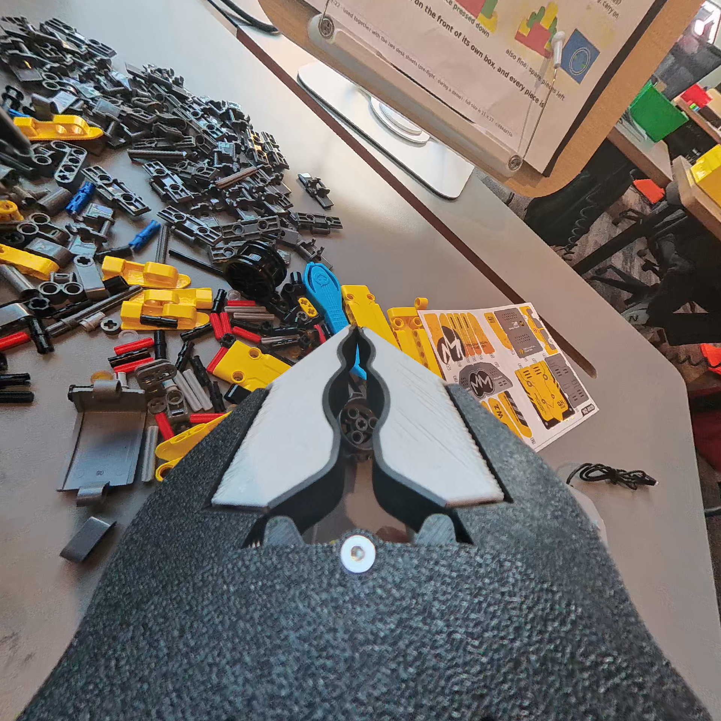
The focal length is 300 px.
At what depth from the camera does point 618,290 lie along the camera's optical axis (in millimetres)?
2182

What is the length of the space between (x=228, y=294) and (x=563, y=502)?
0.184 m

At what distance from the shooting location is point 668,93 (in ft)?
5.387

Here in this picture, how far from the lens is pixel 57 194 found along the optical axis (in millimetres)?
159

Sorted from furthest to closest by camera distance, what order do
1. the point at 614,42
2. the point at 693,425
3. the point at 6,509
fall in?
the point at 693,425 > the point at 614,42 > the point at 6,509

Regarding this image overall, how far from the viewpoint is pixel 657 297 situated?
64.00 inches

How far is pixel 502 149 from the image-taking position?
27.5 centimetres

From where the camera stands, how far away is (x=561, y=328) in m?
0.339

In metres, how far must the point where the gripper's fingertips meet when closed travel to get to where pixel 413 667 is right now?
0.126

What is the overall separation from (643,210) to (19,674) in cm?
477.5

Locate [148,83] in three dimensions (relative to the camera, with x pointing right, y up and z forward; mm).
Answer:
(-155, 202, 221)

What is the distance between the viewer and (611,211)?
3.009 meters

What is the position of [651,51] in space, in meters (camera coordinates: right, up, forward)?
(0.251, 0.267, 0.261)

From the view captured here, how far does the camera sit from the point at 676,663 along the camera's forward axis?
205mm

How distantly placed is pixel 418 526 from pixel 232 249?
0.185m

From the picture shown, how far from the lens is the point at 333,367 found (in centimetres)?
10.5

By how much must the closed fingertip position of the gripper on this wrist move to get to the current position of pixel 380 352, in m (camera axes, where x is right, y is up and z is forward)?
(0.008, -0.011, -0.039)

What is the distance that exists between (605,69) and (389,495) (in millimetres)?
403

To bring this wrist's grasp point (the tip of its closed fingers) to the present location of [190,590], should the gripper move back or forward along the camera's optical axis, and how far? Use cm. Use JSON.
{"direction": "back", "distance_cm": 10.6}

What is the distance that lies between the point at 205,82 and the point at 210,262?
197mm

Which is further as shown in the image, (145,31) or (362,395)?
(145,31)

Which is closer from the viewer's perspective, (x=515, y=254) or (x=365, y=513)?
(x=365, y=513)

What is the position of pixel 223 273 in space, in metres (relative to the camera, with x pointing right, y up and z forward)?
(-0.084, 0.053, 0.185)

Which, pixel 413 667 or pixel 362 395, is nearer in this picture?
pixel 413 667

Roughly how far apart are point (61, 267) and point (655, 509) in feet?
1.521

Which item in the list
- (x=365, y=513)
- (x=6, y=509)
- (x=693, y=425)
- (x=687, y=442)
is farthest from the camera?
(x=693, y=425)

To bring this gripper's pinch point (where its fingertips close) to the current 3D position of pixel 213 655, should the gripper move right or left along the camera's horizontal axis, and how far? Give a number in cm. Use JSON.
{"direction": "left", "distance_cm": 1.9}
